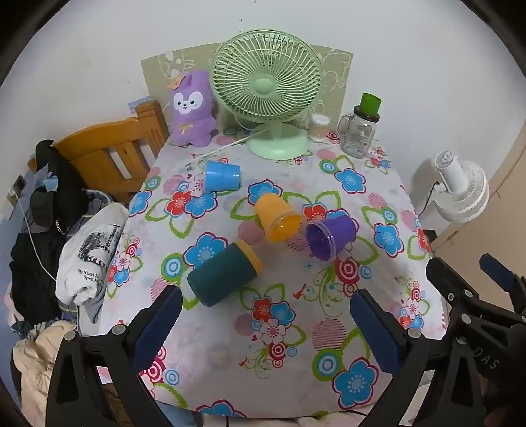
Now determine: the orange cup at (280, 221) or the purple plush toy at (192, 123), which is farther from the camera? purple plush toy
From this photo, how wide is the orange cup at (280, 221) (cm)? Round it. 6
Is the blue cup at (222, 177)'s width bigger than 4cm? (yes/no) Yes
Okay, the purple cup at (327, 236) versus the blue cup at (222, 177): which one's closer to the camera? purple cup
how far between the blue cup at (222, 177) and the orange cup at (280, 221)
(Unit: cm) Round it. 16
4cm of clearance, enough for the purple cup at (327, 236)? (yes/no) No
